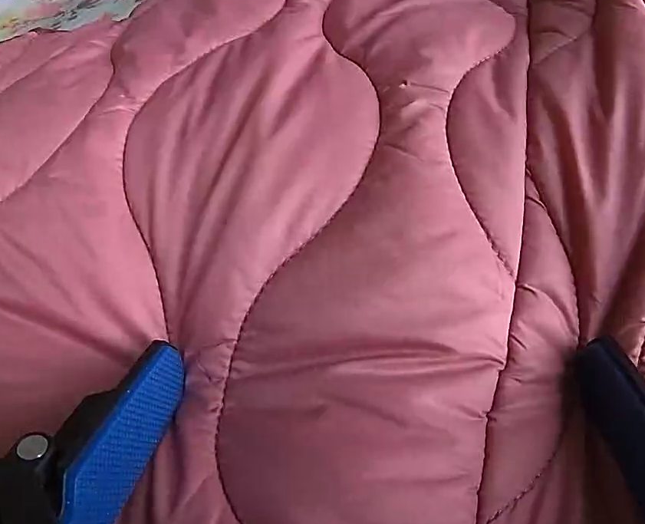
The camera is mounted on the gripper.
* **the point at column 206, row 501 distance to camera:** 10 centimetres
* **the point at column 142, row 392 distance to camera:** 9 centimetres
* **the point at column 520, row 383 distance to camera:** 10 centimetres
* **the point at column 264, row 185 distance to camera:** 12 centimetres
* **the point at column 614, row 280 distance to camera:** 10 centimetres
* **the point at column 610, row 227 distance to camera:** 10 centimetres
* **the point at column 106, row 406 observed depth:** 8 centimetres
